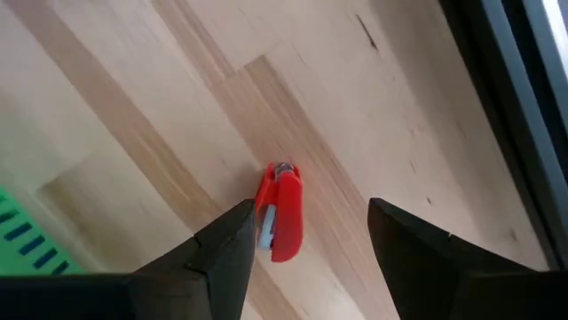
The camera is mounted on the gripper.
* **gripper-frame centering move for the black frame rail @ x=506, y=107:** 8 cm right / 4 cm up.
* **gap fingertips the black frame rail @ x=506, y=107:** 9 cm.
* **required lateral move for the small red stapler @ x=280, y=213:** Left.
